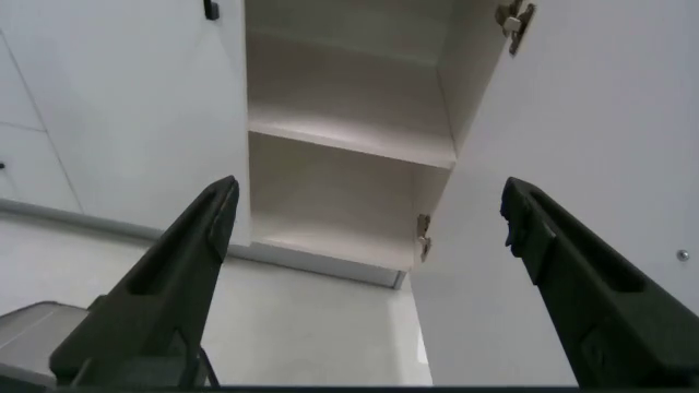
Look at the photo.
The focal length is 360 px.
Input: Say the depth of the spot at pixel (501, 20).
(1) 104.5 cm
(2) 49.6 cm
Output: (2)
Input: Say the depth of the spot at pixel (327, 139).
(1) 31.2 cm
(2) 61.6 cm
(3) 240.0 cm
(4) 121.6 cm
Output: (2)
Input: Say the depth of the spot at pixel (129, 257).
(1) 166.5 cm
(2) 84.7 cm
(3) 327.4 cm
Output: (2)
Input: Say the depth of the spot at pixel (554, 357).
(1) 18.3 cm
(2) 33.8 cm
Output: (2)
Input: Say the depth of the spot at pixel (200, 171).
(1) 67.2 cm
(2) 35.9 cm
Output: (1)
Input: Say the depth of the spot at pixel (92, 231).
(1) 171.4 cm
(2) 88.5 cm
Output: (2)
